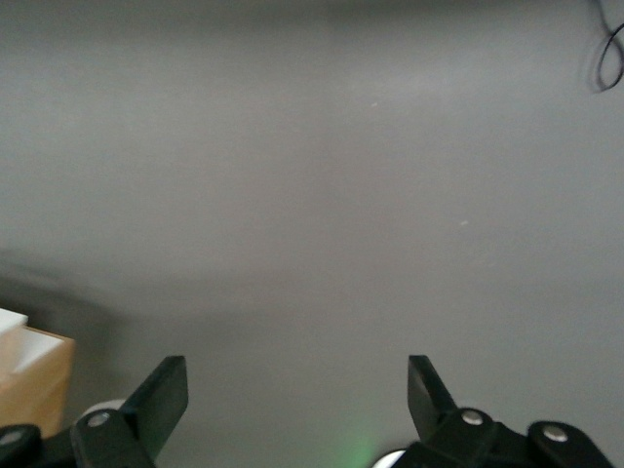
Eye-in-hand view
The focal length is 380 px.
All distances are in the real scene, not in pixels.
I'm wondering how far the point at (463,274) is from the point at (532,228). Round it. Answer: 13 cm.
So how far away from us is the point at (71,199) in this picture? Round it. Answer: 61 cm.
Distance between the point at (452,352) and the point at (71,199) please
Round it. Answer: 69 cm.
